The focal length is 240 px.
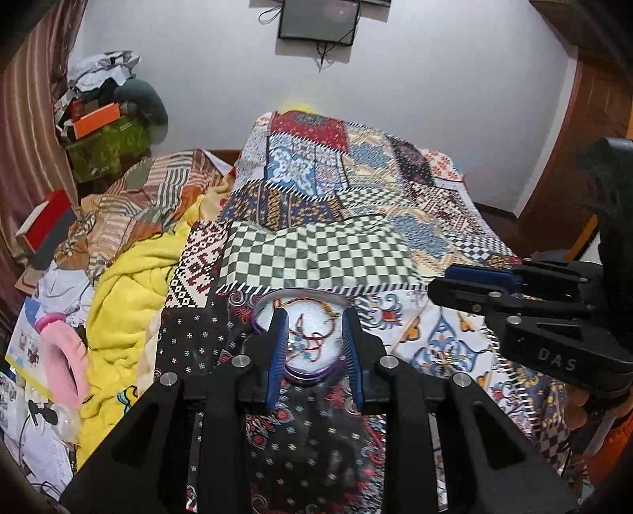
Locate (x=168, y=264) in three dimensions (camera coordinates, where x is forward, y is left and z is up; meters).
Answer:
(0.339, 0.240, -0.016)

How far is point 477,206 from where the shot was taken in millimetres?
1785

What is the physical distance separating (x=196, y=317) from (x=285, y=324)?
17.8 centimetres

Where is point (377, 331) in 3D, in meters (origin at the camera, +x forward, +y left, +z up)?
(0.265, -0.069, -0.089)

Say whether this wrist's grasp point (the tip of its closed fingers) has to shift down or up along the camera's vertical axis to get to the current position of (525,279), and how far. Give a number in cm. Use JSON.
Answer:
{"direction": "up", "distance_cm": 1.8}

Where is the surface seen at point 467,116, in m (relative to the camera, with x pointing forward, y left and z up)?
(1.230, -1.023, 0.941)

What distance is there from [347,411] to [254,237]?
0.240 metres

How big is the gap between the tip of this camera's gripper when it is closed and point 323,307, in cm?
13.0

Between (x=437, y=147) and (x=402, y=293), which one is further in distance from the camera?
(x=437, y=147)

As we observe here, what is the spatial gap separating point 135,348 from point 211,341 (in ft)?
0.475

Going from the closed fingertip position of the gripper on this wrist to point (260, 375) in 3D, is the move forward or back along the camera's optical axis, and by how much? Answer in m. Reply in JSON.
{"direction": "back", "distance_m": 0.055}

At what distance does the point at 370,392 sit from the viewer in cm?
7.0

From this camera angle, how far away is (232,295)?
0.256m

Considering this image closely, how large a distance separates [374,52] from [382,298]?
1403 mm

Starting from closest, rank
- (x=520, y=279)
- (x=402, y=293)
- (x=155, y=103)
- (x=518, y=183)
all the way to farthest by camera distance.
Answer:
1. (x=520, y=279)
2. (x=402, y=293)
3. (x=155, y=103)
4. (x=518, y=183)

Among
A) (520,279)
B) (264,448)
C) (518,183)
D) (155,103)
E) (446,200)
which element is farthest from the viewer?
(518,183)

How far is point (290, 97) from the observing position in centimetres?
119.6

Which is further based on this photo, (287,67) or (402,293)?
(287,67)

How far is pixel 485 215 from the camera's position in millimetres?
1772

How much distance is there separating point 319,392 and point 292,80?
4.758ft

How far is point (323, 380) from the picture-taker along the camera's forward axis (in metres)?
0.219

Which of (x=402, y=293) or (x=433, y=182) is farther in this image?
(x=433, y=182)

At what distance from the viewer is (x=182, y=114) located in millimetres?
1170

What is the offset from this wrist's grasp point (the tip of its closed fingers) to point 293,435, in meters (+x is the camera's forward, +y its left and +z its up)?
(0.040, 0.021, -0.125)

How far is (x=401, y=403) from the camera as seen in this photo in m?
0.059

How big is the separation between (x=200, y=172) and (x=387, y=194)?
67.9 centimetres

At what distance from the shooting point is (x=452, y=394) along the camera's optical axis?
0.061 m
